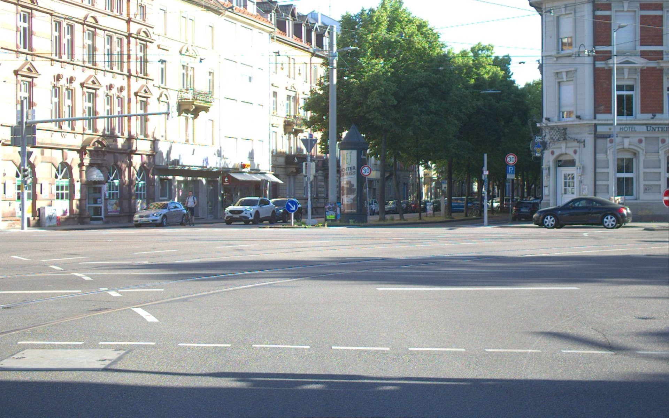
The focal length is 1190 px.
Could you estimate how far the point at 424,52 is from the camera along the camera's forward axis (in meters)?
68.4

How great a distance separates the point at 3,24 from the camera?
58850 mm

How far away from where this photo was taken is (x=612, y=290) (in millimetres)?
17228

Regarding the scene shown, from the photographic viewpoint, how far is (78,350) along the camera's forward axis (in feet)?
34.4

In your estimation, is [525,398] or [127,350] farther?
[127,350]

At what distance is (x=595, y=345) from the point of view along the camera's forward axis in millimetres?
11387

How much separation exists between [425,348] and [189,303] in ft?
14.5

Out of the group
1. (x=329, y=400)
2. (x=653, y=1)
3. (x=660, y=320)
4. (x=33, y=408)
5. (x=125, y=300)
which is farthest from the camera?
(x=653, y=1)

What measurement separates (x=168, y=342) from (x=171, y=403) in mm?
2857

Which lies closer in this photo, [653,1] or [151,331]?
[151,331]

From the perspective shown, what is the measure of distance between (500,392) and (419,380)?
0.64 metres

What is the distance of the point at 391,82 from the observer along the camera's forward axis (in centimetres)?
6605

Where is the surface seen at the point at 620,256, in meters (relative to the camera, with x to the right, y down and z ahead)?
(5.83, 1.05, 24.12)

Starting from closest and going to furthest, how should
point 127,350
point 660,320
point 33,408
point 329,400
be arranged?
1. point 33,408
2. point 329,400
3. point 127,350
4. point 660,320

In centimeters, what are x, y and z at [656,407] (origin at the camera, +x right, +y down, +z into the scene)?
(229, 142, 842)

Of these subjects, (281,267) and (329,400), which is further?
(281,267)

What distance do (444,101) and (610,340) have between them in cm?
5758

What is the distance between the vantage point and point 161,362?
9.77 metres

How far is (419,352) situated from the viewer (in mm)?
10740

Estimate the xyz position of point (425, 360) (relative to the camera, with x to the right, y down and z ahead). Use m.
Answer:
(0.81, 1.34, 10.35)

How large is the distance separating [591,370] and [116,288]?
28.3 feet

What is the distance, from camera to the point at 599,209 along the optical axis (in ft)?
160

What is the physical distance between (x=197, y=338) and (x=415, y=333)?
2.22m
